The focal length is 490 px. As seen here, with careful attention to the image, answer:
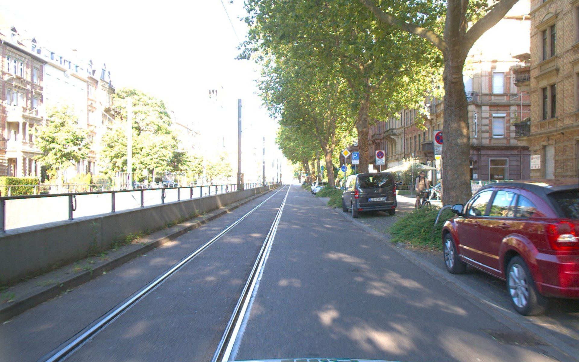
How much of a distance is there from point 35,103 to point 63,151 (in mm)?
19518

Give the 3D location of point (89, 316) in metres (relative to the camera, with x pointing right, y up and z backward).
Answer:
(-2.64, -1.70, -6.28)

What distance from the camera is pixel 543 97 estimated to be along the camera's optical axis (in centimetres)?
3169

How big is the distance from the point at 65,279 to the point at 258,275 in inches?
125

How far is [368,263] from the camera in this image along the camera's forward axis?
1010 centimetres

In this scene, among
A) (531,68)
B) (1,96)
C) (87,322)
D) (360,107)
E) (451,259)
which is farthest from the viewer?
(1,96)

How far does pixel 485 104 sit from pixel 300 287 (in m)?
43.6

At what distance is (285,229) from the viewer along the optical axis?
685 inches

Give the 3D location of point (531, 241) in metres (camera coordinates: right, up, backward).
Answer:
(2.82, -0.72, -5.79)

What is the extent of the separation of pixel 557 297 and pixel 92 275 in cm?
686

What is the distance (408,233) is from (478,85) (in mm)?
38699

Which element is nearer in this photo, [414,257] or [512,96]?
[414,257]

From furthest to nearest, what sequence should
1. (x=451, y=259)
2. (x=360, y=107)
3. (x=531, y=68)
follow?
(x=531, y=68) > (x=360, y=107) > (x=451, y=259)

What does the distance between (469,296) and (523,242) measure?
5.44ft

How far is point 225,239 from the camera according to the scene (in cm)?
1463

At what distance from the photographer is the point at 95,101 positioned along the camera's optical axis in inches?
2985

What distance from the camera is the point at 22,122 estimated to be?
51452 mm

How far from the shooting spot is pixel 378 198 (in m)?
20.9

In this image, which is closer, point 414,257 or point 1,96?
point 414,257

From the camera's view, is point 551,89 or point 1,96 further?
point 1,96

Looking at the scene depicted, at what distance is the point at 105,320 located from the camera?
20.0ft

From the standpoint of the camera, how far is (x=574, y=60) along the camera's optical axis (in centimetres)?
2708

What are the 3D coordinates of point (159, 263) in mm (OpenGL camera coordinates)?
(-2878, -1736, -10364)
